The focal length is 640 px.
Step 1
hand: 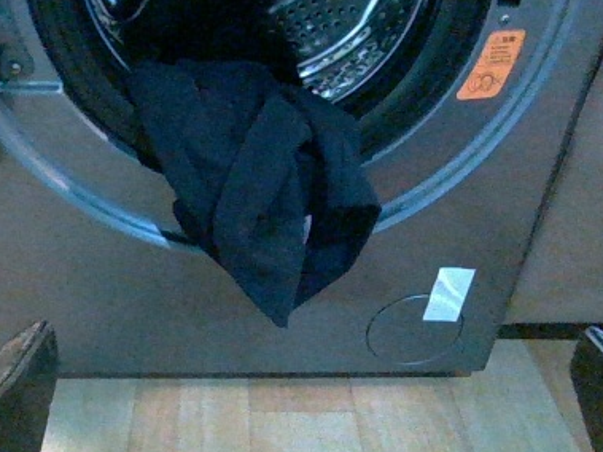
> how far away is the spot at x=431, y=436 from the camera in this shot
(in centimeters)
~75.0 cm.
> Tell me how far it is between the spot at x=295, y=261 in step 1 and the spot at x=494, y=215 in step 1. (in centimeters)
~22.3 cm.
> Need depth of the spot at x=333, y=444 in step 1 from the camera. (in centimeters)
~72.8 cm.
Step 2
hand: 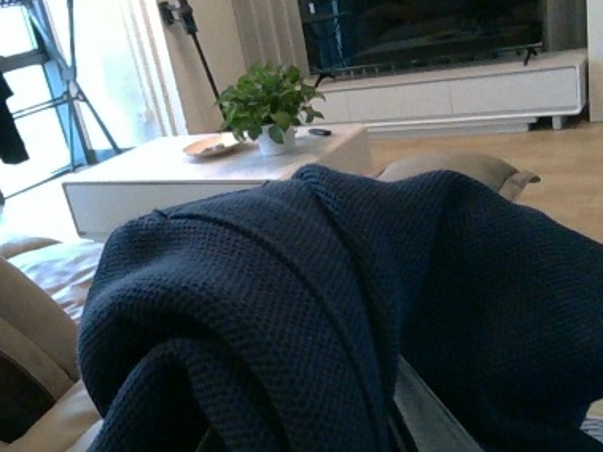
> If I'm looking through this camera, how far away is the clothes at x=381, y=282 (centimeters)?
~7.7 cm.
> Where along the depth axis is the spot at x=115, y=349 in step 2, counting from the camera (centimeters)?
~7.3 cm.
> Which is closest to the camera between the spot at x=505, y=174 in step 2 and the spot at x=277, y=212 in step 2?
The spot at x=277, y=212 in step 2.
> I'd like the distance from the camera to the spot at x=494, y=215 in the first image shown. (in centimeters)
~66.0 cm.
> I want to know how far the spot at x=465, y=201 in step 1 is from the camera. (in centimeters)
~65.0 cm.
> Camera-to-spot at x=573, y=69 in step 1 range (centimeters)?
~58.3 cm.
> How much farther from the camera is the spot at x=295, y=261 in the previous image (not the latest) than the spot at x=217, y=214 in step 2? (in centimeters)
49.7 cm.
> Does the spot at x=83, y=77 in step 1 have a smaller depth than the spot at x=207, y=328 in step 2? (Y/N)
N.
